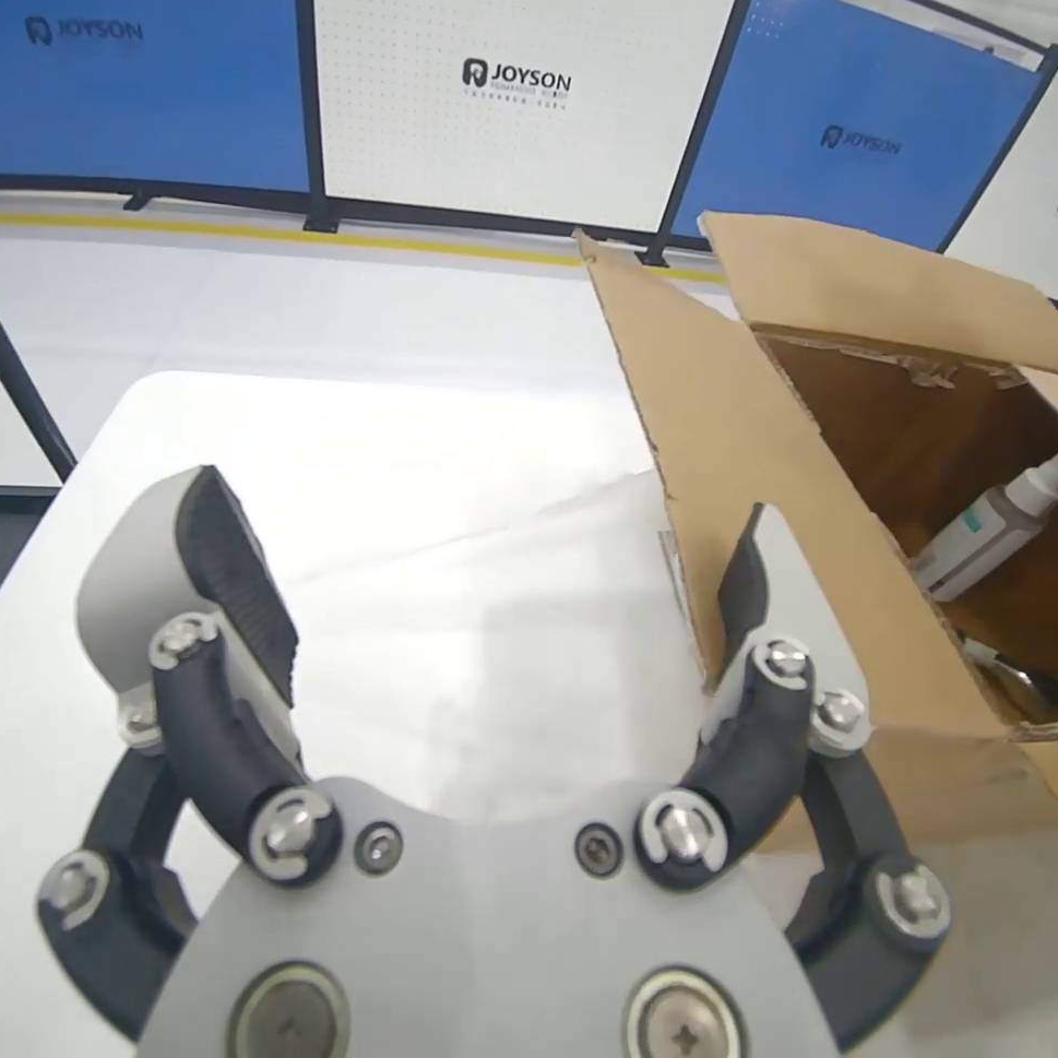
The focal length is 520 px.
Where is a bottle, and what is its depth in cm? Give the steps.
Location: (1003, 519)
Endpoints: (981, 494), (1022, 545)
Size in pixels = √((1022 - 981)² + (545 - 494)²) = 65 px
Physical size ≈ 4.0 cm
Distance = focal length × physical size / size in pixels = 520 × 4.0 / 65 = 32.0 cm
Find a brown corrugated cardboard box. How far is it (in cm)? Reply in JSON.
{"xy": [882, 383], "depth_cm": 32.5}
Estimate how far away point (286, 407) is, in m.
0.433
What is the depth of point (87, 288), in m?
1.656
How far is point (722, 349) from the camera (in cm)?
25.9
